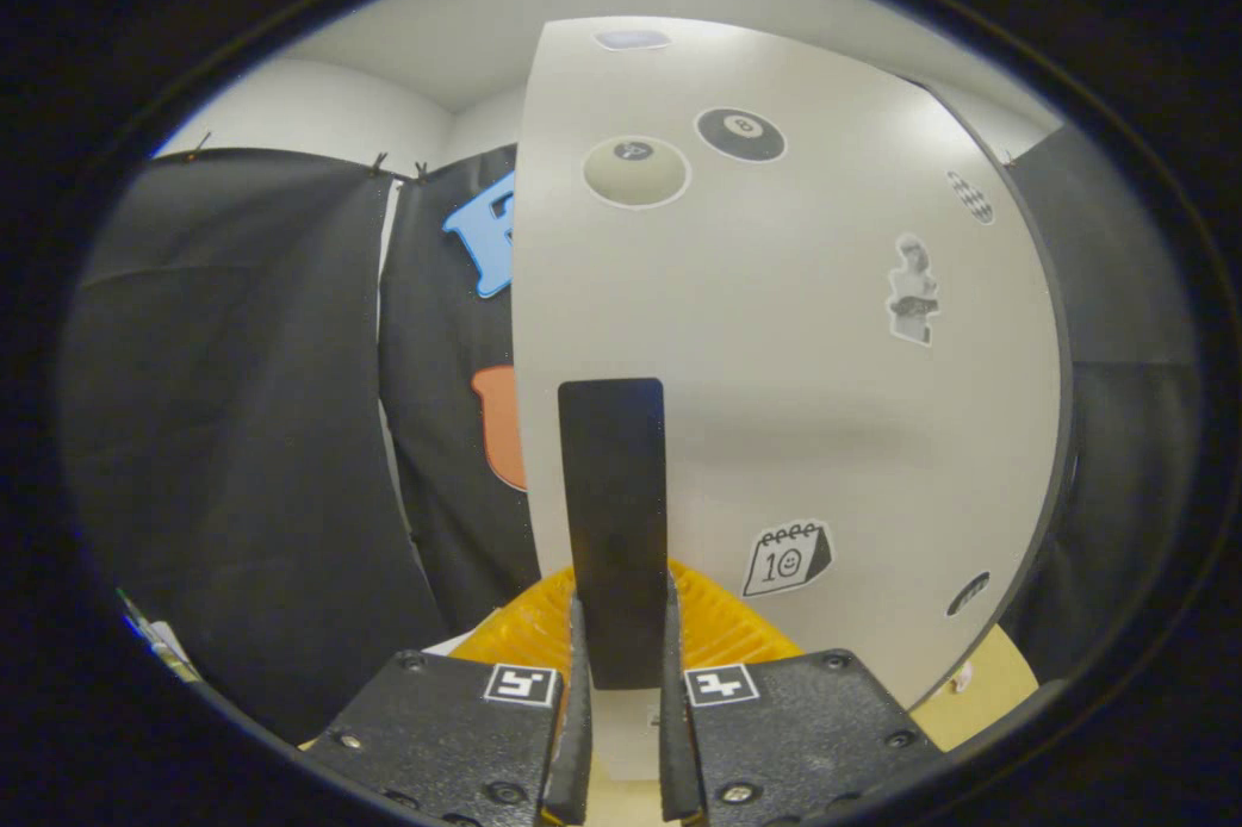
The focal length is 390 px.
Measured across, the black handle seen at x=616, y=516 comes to 3.0 cm.
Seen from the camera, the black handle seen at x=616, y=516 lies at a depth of 11.7 cm.
